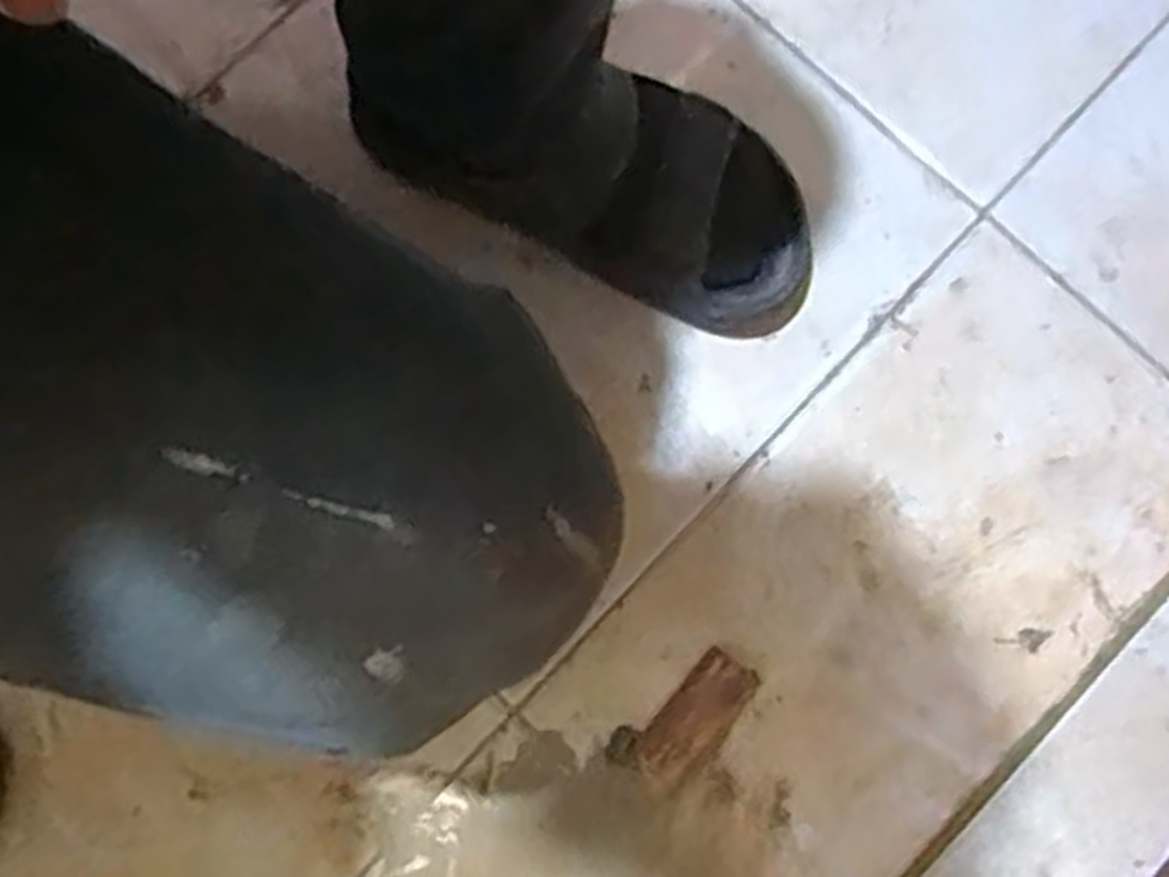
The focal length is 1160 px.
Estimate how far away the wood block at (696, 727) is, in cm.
63.1
